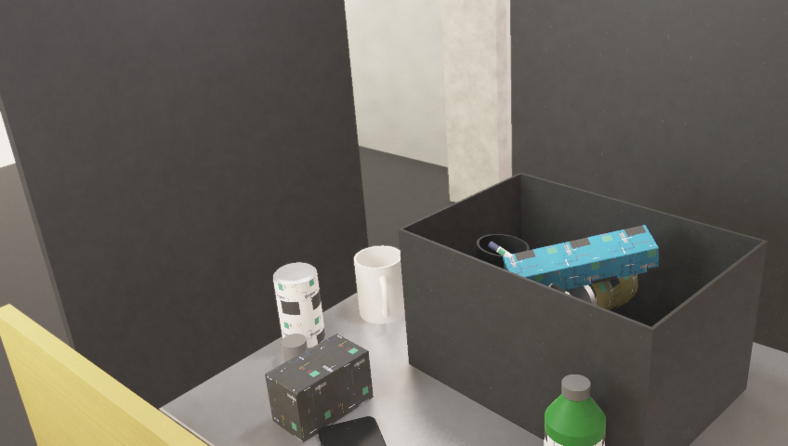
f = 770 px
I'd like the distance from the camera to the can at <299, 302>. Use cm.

115.1

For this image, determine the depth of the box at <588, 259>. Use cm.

96.7

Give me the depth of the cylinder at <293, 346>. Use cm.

114.1

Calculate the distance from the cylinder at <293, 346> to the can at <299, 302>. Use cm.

6.5

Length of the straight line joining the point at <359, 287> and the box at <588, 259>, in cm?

40.8

